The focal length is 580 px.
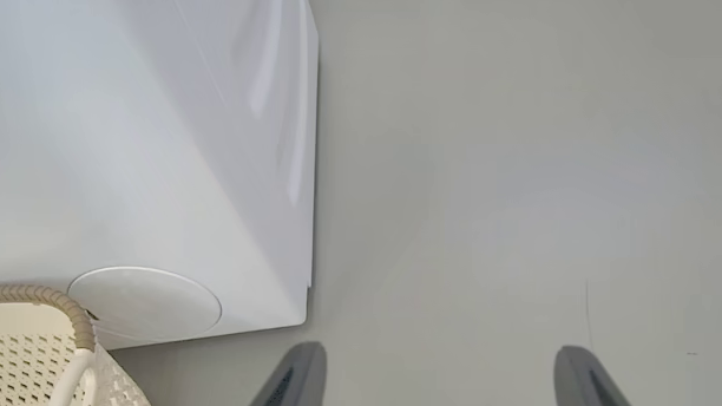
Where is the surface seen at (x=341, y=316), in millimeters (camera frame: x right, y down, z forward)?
(-16, 98, 488)

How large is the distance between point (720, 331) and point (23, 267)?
1.633 feet

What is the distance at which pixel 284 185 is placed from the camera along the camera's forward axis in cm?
47.4

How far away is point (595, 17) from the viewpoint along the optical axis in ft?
2.177

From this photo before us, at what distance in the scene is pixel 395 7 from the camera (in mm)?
757

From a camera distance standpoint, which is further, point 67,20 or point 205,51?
point 205,51

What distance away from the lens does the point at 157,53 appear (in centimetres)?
29.2

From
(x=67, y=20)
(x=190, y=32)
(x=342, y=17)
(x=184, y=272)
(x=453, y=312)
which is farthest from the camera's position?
(x=342, y=17)

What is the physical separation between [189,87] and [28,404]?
342mm

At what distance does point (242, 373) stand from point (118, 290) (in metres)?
0.119

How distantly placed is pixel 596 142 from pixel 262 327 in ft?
1.163

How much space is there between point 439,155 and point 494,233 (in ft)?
0.370

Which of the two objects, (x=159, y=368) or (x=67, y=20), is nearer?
(x=67, y=20)

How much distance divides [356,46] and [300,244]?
0.328 m

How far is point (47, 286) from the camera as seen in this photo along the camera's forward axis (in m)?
0.418

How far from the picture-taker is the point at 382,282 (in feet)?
1.642

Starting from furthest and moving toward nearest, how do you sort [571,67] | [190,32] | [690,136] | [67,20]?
1. [571,67]
2. [690,136]
3. [190,32]
4. [67,20]

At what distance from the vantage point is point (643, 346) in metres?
0.408

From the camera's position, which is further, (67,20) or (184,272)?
(184,272)

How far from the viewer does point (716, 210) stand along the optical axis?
0.467m

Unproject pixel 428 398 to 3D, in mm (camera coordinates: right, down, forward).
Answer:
(51, 149, 423)

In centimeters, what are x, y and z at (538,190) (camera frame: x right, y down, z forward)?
(16.5, -1.1, 52.5)

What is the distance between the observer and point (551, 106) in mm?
590
